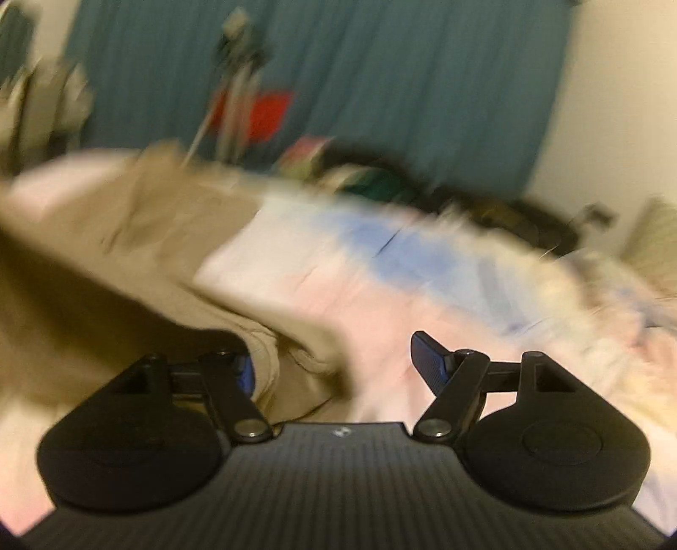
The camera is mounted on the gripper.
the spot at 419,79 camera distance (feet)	5
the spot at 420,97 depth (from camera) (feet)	5
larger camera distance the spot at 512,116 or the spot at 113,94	spot at 512,116
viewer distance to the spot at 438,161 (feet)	5
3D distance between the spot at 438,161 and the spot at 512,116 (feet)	2
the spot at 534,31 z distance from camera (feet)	4
